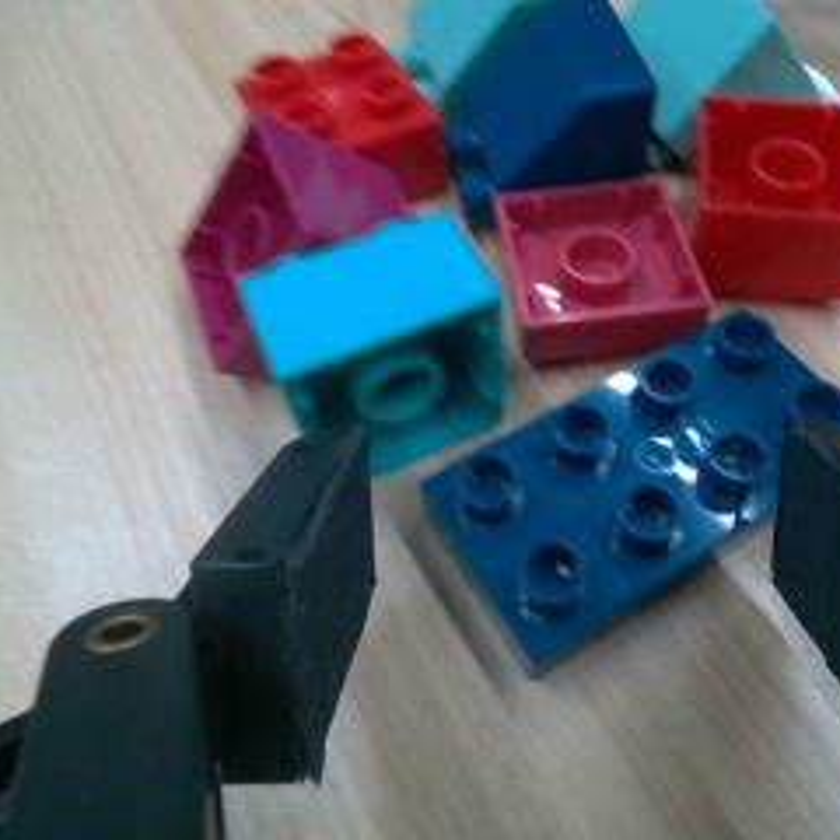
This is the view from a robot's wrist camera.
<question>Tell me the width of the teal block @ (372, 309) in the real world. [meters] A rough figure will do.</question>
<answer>About 0.03 meters</answer>
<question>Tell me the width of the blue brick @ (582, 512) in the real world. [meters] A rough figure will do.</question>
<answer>About 0.03 meters</answer>
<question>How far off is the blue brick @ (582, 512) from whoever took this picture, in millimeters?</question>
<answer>About 109 millimeters</answer>
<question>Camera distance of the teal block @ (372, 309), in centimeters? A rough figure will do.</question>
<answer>About 10 centimeters</answer>
